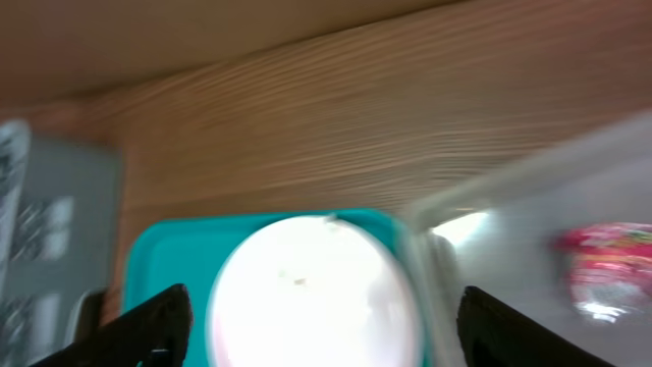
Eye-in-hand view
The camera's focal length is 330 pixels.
Is the white plate located at [311, 305] left or right of the gripper, and by how much? Report lengths in centimeters. Round it.
Answer:
Left by 1 centimetre
Up or down in my own frame, to aim at the white plate located at [311, 305]?
Answer:
Down
How much further along its pointing direction must the tool tip go to reach the level of the white plate located at [311, 305]? Report lengths in centimeters. Round it.
Answer:
15 centimetres
